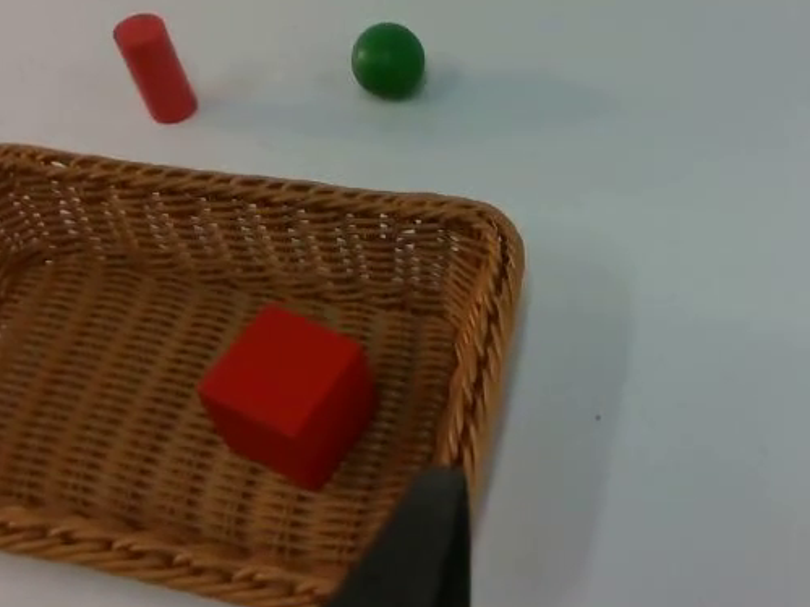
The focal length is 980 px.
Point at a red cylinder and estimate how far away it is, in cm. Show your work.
Position in the image: (143, 38)
Edges: (133, 17), (179, 120)
Span in the image = sqrt((179 - 133)**2 + (120 - 17)**2) = 113 px
Actual span ~ 6.4 cm
Distance from the camera = focal length * actual span / span in the image = 980 * 6.4 / 113 = 55.5 cm
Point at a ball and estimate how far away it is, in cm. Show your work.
Position in the image: (387, 60)
Edges: (387, 23), (387, 97)
Span in the image = 97 - 23 = 74 px
Actual span ~ 4.3 cm
Distance from the camera = focal length * actual span / span in the image = 980 * 4.3 / 74 = 56.9 cm
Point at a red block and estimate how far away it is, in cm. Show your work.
Position in the image: (287, 397)
Edges: (230, 348), (354, 441)
Span in the image = sqrt((354 - 230)**2 + (441 - 348)**2) = 155 px
Actual span ~ 6.6 cm
Distance from the camera = focal length * actual span / span in the image = 980 * 6.6 / 155 = 41.7 cm
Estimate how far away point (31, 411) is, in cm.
45.1
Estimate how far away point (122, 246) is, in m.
0.495
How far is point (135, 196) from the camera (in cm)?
47.6
